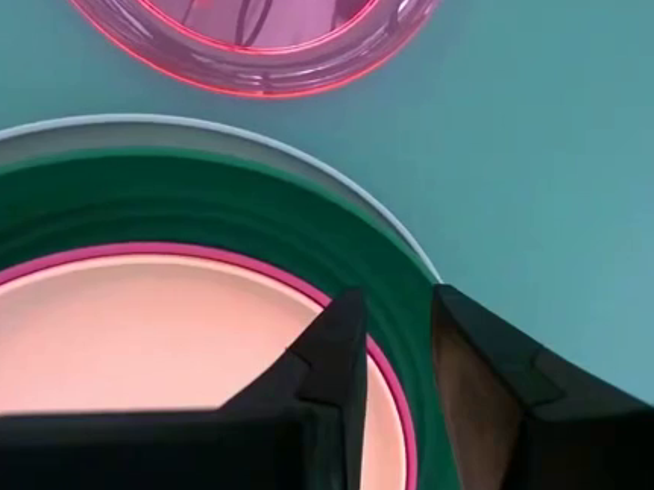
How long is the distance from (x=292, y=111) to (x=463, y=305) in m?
0.128

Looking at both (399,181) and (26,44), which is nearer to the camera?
(26,44)

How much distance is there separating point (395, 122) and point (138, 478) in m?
0.189

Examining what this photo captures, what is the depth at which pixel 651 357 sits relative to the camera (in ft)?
0.875

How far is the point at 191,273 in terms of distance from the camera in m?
0.172

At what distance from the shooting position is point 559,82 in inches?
8.80

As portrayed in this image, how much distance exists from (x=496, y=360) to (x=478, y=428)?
14 millimetres

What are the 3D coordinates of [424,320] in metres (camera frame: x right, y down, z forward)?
(0.039, 0.030, 0.196)

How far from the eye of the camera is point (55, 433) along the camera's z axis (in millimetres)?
35

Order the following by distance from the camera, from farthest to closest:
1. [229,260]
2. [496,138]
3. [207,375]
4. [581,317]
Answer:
[581,317] → [496,138] → [207,375] → [229,260]

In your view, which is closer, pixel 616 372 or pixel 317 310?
pixel 317 310

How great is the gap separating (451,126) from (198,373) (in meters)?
0.147

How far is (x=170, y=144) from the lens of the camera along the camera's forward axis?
0.555 feet

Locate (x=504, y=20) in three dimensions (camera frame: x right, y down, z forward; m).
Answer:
(0.079, -0.099, 0.212)

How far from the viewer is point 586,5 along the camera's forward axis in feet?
0.723

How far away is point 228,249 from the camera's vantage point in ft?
0.563

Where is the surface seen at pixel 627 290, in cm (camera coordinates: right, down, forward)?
(16.0, 2.4, 25.5)

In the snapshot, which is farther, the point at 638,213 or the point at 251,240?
the point at 638,213

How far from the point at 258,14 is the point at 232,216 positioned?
3.12 inches

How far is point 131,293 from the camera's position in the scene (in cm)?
17.1

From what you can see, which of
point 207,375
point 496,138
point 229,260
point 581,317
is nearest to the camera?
point 229,260

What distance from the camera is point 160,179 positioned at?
0.513 ft
